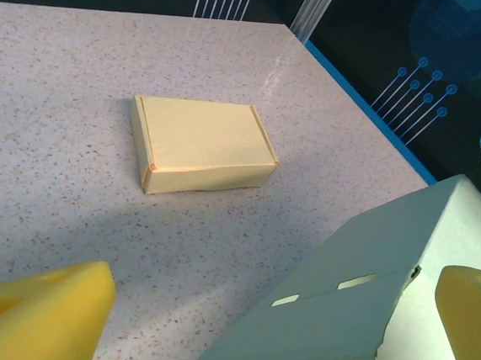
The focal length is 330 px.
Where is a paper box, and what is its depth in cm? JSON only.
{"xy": [195, 145], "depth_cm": 35.8}
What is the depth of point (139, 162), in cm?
35.7
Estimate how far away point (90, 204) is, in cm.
30.9
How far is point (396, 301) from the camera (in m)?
0.109
